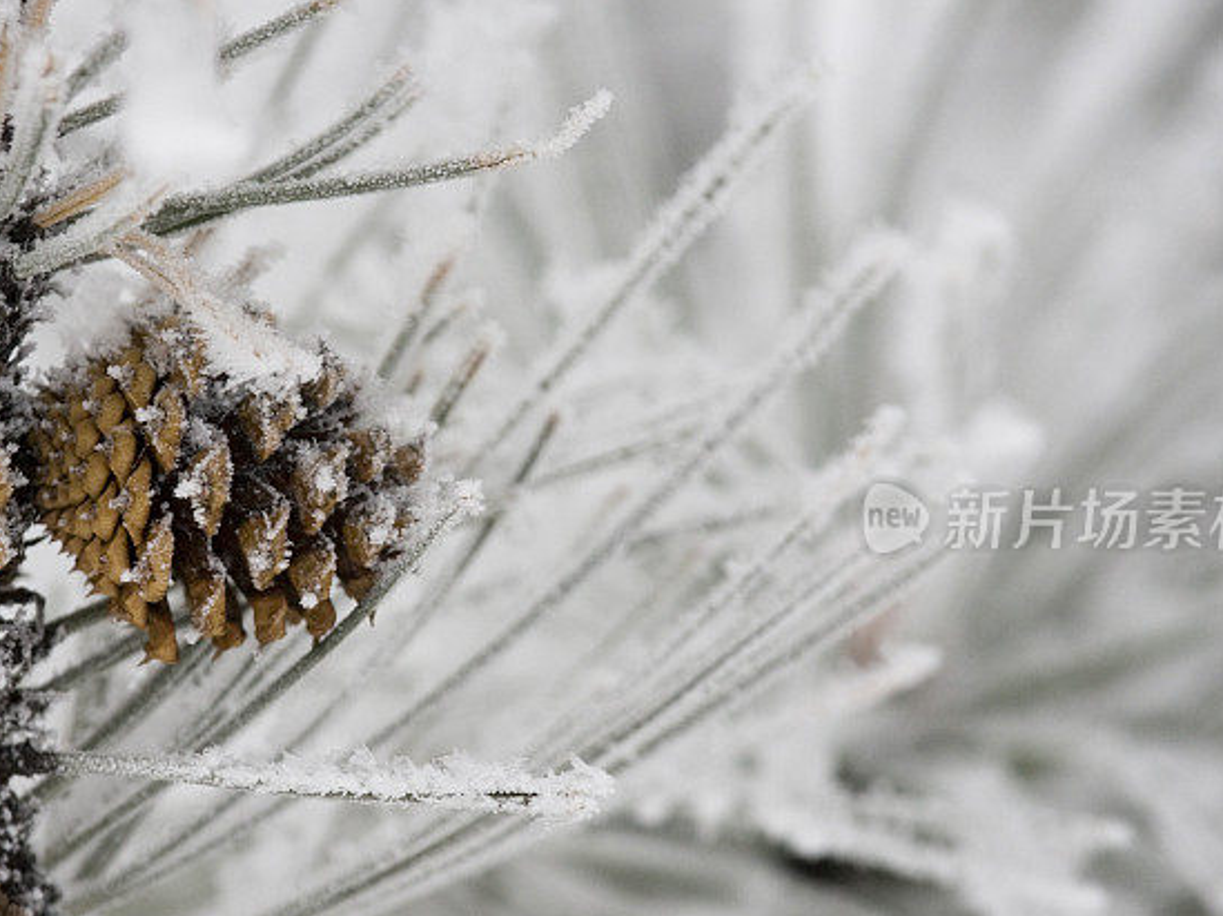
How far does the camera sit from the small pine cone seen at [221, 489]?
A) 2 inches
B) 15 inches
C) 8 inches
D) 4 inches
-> C) 8 inches
